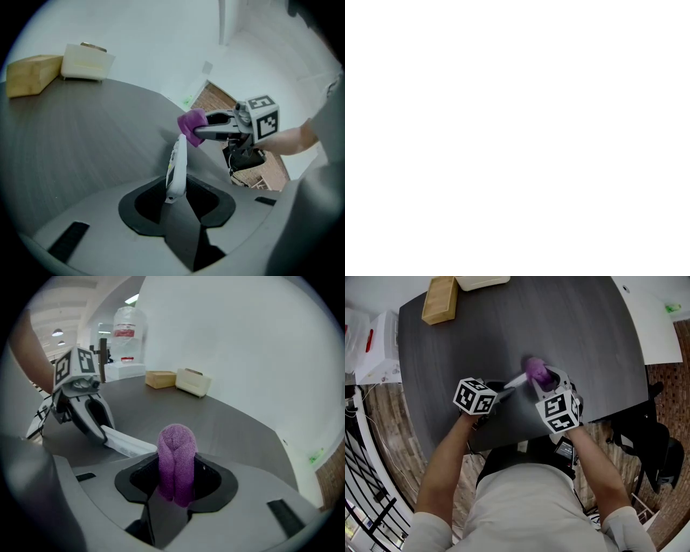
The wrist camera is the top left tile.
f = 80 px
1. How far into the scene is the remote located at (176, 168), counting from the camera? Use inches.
About 4.0 inches
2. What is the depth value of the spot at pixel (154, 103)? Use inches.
About 16.7 inches
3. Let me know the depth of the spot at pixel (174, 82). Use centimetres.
About 90.9 centimetres
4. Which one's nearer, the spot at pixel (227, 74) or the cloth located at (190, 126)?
The cloth located at (190, 126)
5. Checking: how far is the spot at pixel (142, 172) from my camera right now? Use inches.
About 4.5 inches
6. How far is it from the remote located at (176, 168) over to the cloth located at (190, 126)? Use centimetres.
About 11.2 centimetres
